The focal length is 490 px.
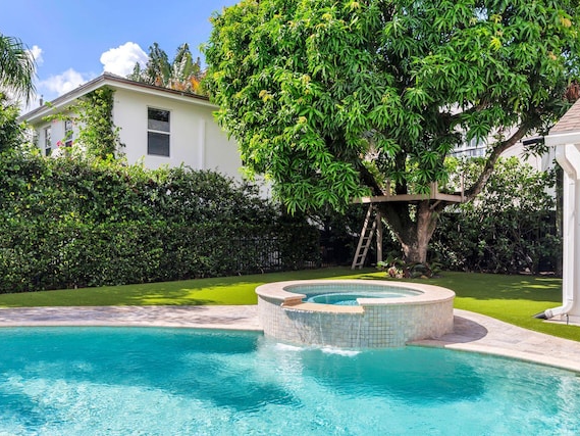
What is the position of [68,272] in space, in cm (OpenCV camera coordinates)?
(-554, 135, 1239)

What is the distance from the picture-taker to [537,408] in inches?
194

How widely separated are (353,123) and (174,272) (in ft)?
22.9

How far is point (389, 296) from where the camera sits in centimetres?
899

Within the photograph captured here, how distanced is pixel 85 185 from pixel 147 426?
9.71 m

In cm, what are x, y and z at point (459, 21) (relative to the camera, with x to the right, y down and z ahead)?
(372, -430, 1086)

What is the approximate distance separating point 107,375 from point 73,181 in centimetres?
821

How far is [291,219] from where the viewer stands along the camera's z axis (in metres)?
17.7

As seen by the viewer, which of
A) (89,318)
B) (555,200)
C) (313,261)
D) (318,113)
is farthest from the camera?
(313,261)

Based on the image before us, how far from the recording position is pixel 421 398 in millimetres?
5254

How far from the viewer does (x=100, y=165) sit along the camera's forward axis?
44.2 feet

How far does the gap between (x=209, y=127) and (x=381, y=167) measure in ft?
28.4

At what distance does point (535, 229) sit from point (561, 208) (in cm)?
108

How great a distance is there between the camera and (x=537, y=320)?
8159mm

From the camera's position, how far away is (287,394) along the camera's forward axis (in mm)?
5375

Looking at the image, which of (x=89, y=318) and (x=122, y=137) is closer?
(x=89, y=318)

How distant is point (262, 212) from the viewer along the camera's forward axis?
56.0 feet

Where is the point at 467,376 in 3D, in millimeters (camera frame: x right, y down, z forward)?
(2100, 1870, 5845)

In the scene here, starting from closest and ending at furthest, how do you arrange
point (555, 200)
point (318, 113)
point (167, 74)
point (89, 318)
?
point (89, 318) < point (318, 113) < point (555, 200) < point (167, 74)

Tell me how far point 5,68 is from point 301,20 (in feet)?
21.5

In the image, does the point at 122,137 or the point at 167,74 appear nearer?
the point at 122,137

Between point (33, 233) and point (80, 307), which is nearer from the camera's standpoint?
point (80, 307)

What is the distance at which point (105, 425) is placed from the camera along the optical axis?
4.60 metres
